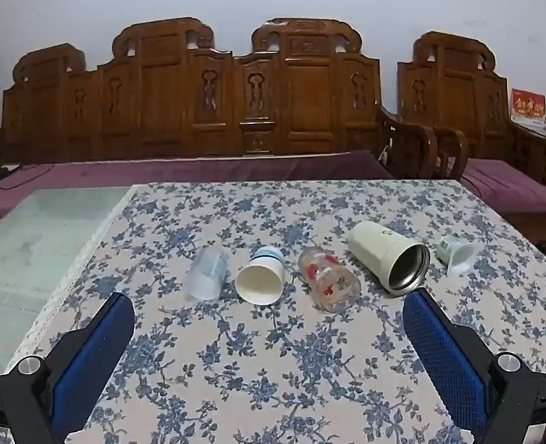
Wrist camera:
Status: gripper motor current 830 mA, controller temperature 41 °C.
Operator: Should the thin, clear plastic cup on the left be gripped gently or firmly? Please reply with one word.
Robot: Gently
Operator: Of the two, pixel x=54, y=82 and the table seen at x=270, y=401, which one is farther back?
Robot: Pixel x=54, y=82.
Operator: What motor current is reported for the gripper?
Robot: 830 mA
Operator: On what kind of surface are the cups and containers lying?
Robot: They are lying on a white cloth with a blue floral pattern.
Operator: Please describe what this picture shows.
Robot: Several cups and containers lie on a floral-patterned tablecloth between two black gripper fingers, with carved wooden seating with purple cushions in the background.
